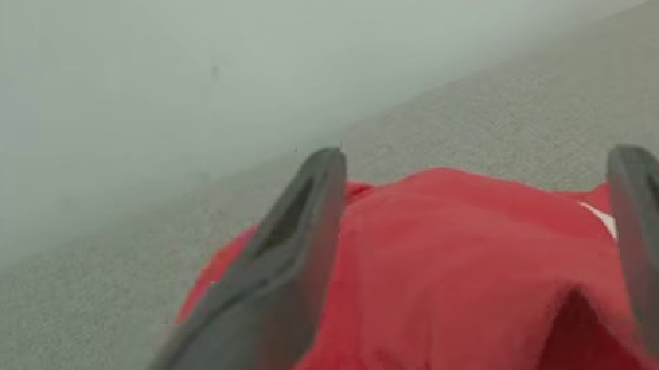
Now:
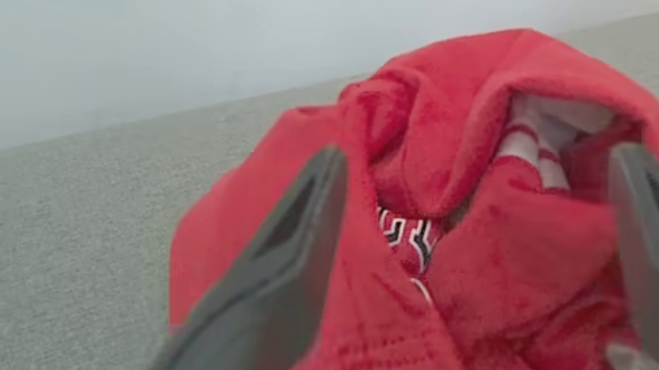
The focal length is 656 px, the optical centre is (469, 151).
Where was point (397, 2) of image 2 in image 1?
[379, 26]
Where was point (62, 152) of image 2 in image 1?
[23, 290]
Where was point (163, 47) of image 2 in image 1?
[127, 121]
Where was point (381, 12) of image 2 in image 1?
[362, 40]
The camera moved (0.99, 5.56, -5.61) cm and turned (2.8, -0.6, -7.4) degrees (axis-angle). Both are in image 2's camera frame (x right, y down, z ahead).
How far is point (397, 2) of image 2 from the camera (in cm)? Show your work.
Match in image 1: (379, 26)
Lens distortion: small
Without the rotation = (379, 26) rotated by (-2.8, 0.6, 7.4) degrees = (401, 49)
Shift in y = 49 - 2 = 47 px
Pixels from centre = 49 - 151 = -102 px
Depth = (focal length × move down - pixels from centre × move ahead) / shift = (656 × 5.56 - (-102) × (-5.61)) / 47 = (3647.36 - 572.22) / 47 = 3075.14 / 47 = 65.4 cm
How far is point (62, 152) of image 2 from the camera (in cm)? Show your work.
Match in image 1: (23, 290)
Lens distortion: too large to triangulate
Depth ≈ 37.6 cm
